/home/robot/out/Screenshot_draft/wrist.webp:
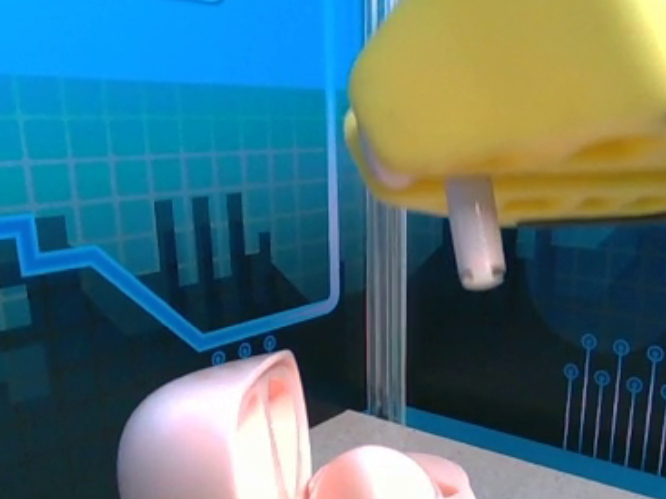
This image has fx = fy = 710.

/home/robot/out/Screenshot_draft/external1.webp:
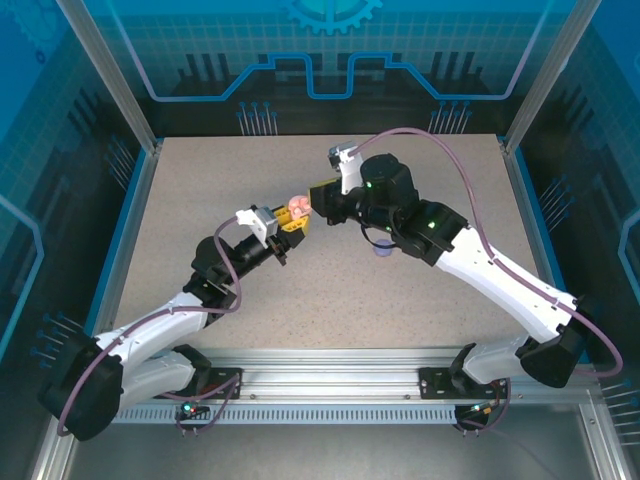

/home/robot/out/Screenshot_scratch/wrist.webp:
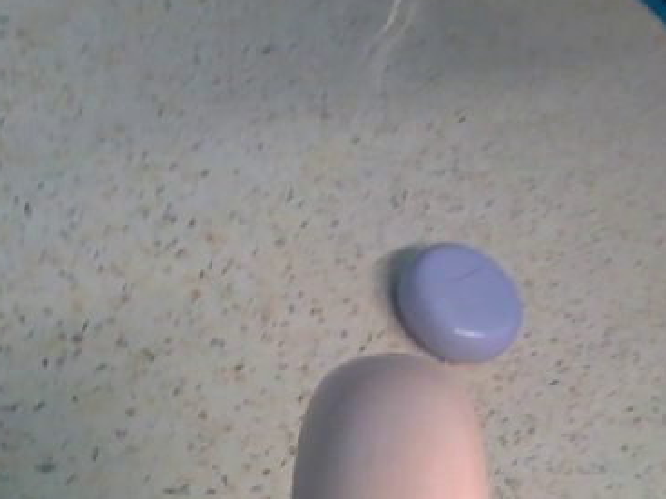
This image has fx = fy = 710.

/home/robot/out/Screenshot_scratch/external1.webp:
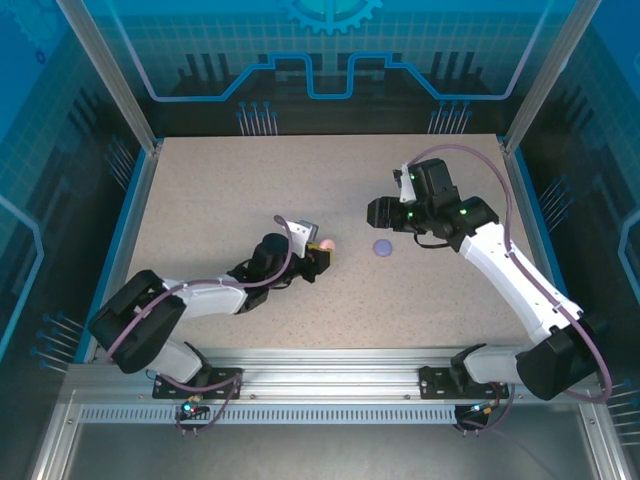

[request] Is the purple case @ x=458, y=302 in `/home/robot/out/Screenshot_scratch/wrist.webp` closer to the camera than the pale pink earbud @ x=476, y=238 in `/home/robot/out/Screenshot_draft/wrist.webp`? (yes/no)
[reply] No
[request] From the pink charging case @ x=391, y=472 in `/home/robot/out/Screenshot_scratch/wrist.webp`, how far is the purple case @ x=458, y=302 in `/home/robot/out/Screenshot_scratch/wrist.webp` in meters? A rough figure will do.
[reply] 0.20
